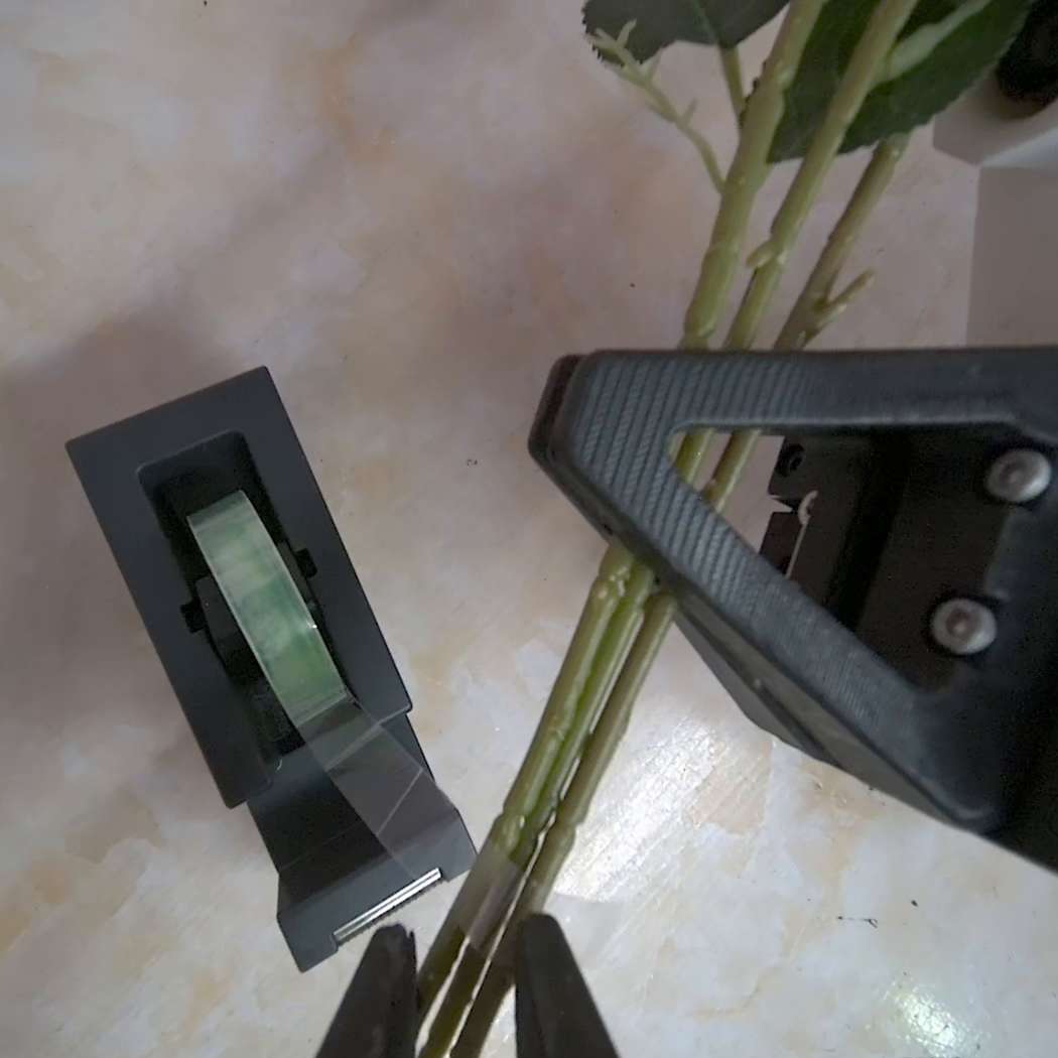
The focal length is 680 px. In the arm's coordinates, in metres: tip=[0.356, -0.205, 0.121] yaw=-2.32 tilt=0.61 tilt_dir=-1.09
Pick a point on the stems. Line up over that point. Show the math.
Stems: at (572, 670)
Spot straight below the gripper: (457, 964)
Error right in the image ≈ 0.016 m
Error up in the image ≈ 0.038 m
Image right, in the arm's axes = (cos(yaw), sin(yaw)) = (cos(-2.32), sin(-2.32)) = (-0.681, -0.732)
Image up, in the arm's axes = (-sin(yaw), cos(yaw)) = (0.732, -0.681)
Move = error right × image right + error up × image up = 0.016 × (-0.681, -0.732) + 0.038 × (0.732, -0.681) = (0.017, -0.038) m
Target = tip + move = (0.356, -0.205) + (0.017, -0.038) = (0.373, -0.243) m
Distance to move = √(0.017² + (-0.038)²) = 0.042 m
Lined up to begin with (within 0.02 m)? 0.042 ≥ 0.02, so no
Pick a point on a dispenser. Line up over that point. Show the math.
Dispenser: at (123, 491)
Spot straight below the gripper: (457, 964)
Error right in the image ≈ -0.058 m
Error up in the image ≈ 0.071 m
Image right, in the arm's axes = (cos(yaw), sin(yaw)) = (cos(-2.32), sin(-2.32)) = (-0.681, -0.732)
Image up, in the arm's axes = (-sin(yaw), cos(yaw)) = (0.732, -0.681)
Move = error right × image right + error up × image up = -0.058 × (-0.681, -0.732) + 0.071 × (0.732, -0.681) = (0.091, -0.006) m
Target = tip + move = (0.356, -0.205) + (0.091, -0.006) = (0.447, -0.211) m
Distance to move = √(0.091² + (-0.006)²) = 0.091 m
Lined up to begin with (within 0.02 m)? 0.091 ≥ 0.02, so no
